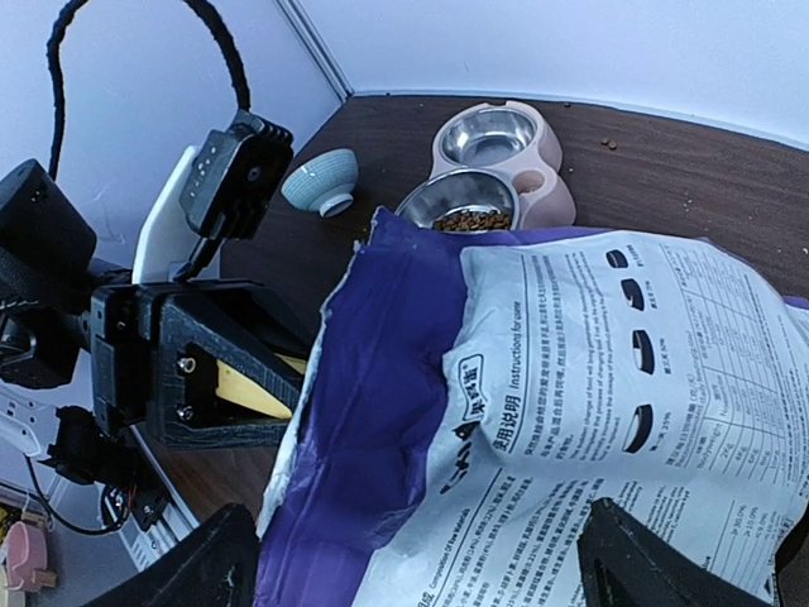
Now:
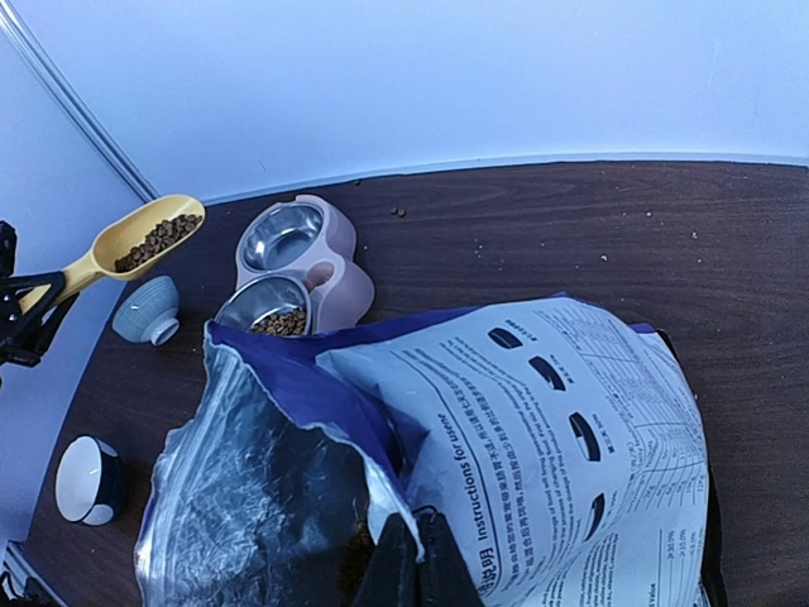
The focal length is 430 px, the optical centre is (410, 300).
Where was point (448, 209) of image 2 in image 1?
[660, 155]
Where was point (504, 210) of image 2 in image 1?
[717, 172]
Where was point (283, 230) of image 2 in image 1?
[489, 131]
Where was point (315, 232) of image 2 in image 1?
[521, 141]
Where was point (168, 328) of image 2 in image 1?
[341, 202]
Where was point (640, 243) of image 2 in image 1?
out of view
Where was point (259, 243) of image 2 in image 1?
[462, 136]
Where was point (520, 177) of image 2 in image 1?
[735, 145]
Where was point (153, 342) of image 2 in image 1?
[321, 213]
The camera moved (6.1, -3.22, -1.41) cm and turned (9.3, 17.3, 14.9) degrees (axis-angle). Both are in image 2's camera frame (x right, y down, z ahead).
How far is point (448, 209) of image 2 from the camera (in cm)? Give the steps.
In image 1: (660, 155)
Lens distortion: too large to triangulate
Estimated depth ≈ 52.2 cm
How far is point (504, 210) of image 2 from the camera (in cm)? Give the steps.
In image 1: (717, 172)
Lens distortion: too large to triangulate
Estimated depth ≈ 49.2 cm
